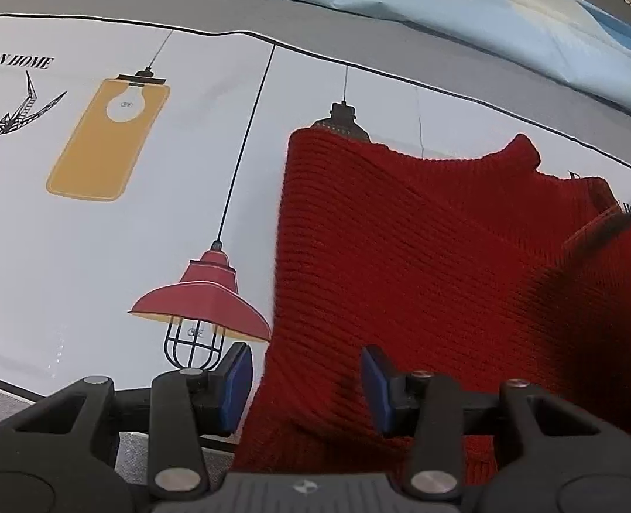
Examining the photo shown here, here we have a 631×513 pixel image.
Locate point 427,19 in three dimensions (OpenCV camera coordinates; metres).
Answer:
(0.127, -0.268, 0.430)

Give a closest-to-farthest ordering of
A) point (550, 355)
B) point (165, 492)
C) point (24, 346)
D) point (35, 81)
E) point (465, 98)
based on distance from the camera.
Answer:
point (165, 492), point (24, 346), point (550, 355), point (35, 81), point (465, 98)

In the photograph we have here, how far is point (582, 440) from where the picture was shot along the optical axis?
0.064 metres

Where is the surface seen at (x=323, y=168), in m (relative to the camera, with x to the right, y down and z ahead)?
(0.005, -0.052, 0.255)

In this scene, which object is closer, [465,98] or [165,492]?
[165,492]

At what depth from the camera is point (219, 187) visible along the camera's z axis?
0.281 metres

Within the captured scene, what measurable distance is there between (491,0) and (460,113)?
272 mm

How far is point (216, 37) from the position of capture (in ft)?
1.162

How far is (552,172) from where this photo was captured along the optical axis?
374 mm

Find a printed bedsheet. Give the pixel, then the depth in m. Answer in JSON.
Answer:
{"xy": [27, 183], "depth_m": 0.248}

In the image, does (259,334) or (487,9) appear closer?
(259,334)

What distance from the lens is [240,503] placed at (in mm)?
55

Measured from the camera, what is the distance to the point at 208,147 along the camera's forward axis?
0.293m

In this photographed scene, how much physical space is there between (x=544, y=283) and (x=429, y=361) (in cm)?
10.5

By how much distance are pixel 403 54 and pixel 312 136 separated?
21.5 centimetres

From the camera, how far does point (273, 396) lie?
0.196m

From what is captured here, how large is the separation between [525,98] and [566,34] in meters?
0.220

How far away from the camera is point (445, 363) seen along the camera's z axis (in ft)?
0.737
